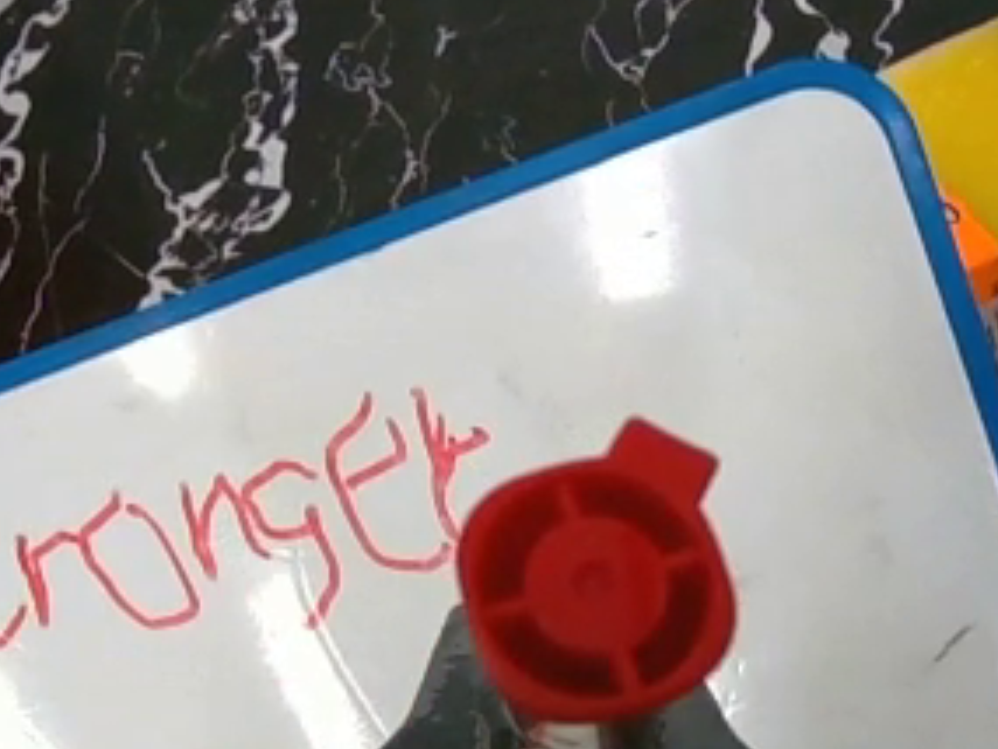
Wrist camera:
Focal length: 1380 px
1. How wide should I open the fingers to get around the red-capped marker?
approx. 0.6 in
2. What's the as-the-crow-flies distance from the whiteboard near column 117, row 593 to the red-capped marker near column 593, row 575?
approx. 9.2 in
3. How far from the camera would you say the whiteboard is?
approx. 11.6 in
